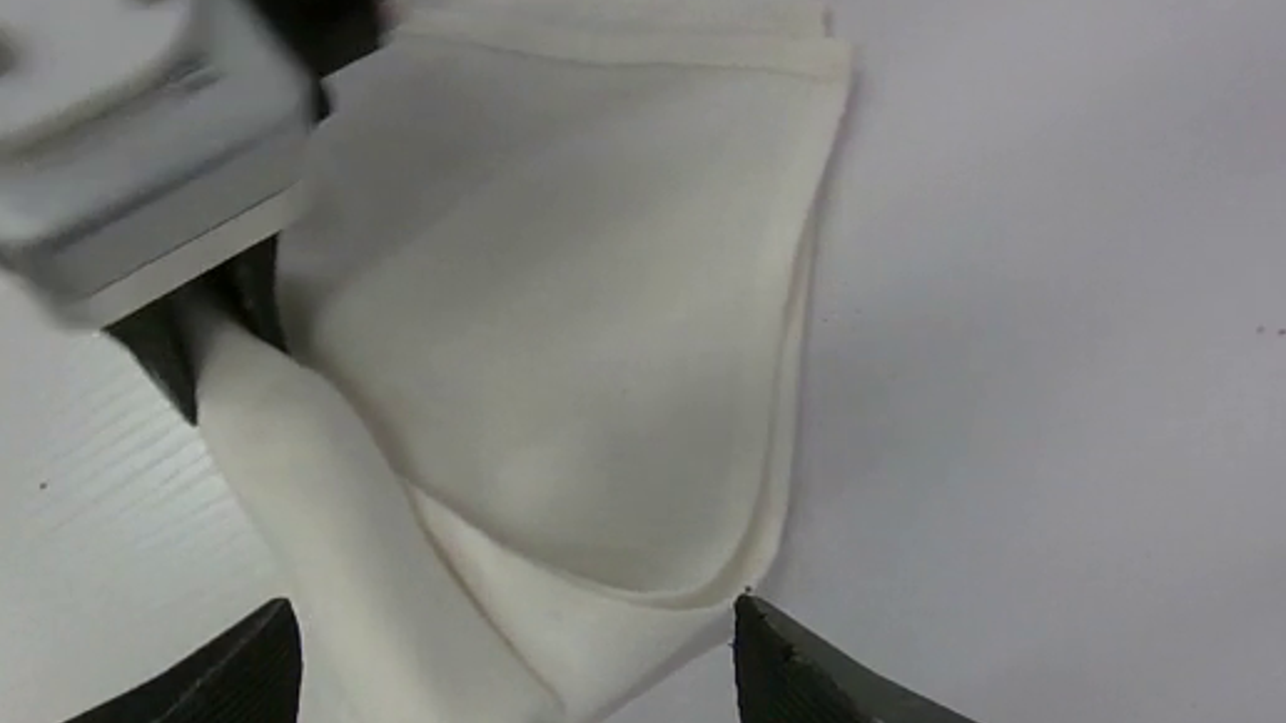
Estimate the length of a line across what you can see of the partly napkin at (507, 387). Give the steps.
Physical span ≈ 16.1 cm
Opposite edges: (206, 344), (793, 429)
Span in pixels = √((793 - 206)² + (429 - 344)²) = 593 px
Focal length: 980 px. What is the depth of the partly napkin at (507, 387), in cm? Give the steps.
Depth = focal length · physical span / span in pixels = 980 · 16.1 / 593 = 26.6 cm
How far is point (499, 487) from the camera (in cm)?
27.6
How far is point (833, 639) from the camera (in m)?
0.262
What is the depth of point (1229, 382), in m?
0.252
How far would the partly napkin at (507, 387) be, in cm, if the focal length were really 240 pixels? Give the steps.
Depth = focal length · physical span / span in pixels = 240 · 16.1 / 593 = 6.5 cm
